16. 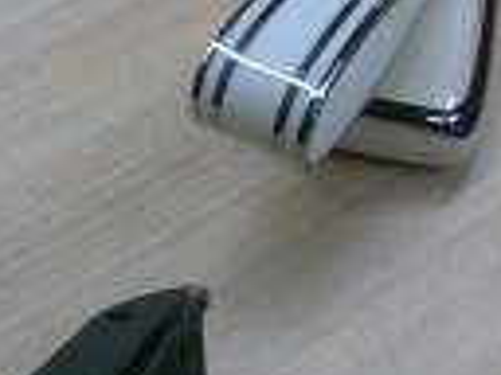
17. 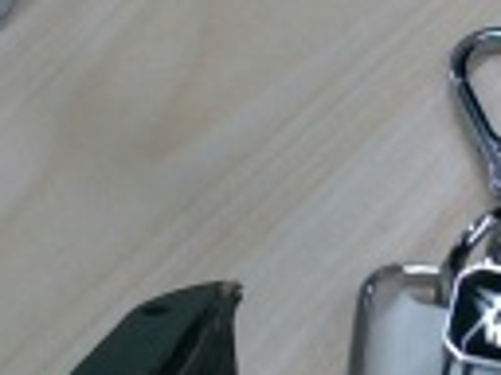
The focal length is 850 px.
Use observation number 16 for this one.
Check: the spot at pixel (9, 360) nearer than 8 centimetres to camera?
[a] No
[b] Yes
[a]

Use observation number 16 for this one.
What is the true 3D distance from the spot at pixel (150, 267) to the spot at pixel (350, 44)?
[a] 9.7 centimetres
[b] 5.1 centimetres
[b]

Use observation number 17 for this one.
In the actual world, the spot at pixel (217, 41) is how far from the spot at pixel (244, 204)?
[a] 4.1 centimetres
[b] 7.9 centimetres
[a]

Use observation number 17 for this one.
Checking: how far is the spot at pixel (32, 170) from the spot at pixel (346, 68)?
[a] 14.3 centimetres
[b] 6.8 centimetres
[b]

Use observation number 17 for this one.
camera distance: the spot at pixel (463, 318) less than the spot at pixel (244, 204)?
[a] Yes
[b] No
[a]

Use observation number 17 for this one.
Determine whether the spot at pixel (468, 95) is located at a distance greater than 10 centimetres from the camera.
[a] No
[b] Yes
[b]

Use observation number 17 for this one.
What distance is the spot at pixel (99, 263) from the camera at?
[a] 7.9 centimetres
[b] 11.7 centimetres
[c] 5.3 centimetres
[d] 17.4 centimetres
[d]

